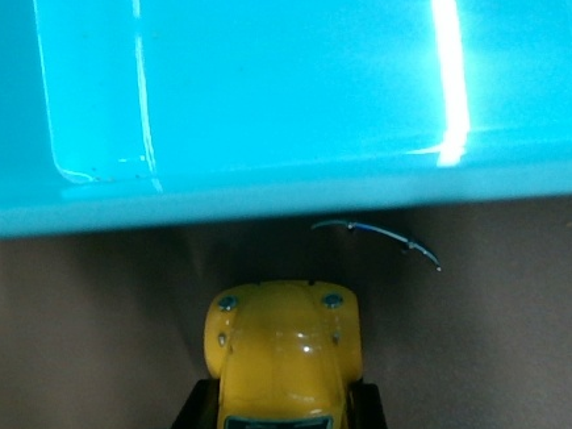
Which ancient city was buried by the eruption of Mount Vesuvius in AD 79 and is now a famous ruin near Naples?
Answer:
Pompeii
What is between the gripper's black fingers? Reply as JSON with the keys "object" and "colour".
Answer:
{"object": "toy car", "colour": "yellow"}
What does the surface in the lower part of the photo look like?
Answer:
A plain, dark grey-brown surface
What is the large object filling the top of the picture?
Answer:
It is a shiny, bright blue object that looks like a plastic bin or tray.
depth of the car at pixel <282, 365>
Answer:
about 14.2 cm
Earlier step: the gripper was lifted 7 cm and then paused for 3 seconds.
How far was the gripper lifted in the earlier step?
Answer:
7 cm
